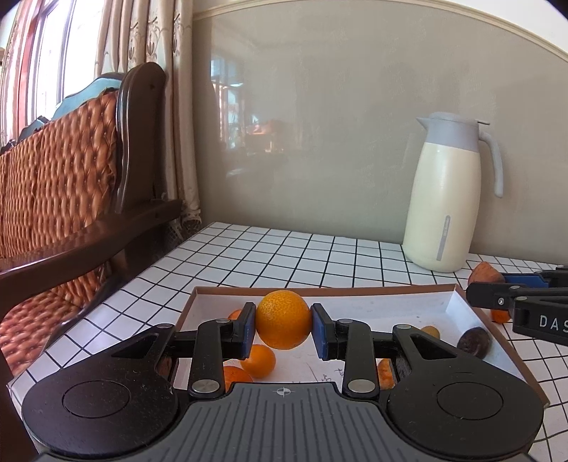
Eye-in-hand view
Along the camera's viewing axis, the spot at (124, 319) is 30 cm out.
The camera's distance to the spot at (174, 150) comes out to 58 cm.
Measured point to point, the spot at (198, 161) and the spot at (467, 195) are 60 cm apart.
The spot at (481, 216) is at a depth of 48 cm.
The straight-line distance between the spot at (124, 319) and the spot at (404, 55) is 68 cm.
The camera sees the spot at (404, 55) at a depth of 41 cm.
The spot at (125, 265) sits 48 cm from the camera.
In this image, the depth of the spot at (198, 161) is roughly 63 cm.
